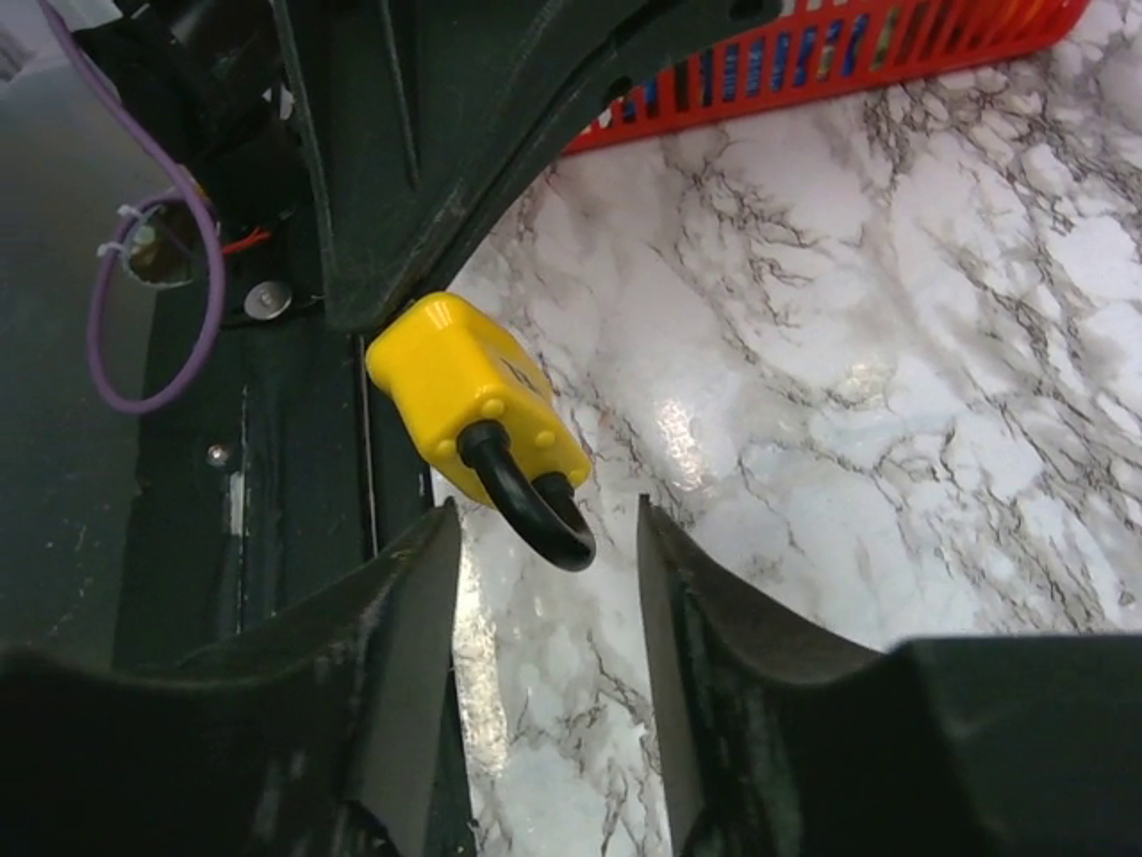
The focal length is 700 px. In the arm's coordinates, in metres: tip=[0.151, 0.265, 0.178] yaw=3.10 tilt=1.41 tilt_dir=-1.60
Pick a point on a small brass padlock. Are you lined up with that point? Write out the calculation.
Small brass padlock: pixel (473, 400)
Where the gripper would land, going straight down: (547, 525)
Offset right in the picture ≈ -0.011 m
Offset up in the picture ≈ 0.017 m
Picture right, in the arm's axes = (cos(yaw), sin(yaw)) = (cos(3.10), sin(3.10)) = (-0.999, 0.042)
Picture up, in the arm's axes = (-sin(yaw), cos(yaw)) = (-0.042, -0.999)
Move = offset right * picture right + offset up * picture up = -0.011 * (-0.999, 0.042) + 0.017 * (-0.042, -0.999) = (0.010, -0.017) m
Goal = tip + move = (0.151, 0.265) + (0.010, -0.017) = (0.161, 0.248) m
Distance to move = sqrt(0.010^2 + (-0.017)^2) = 0.01972 m
Lined up (within 0.02 m)? 0.01972 < 0.02, so yes
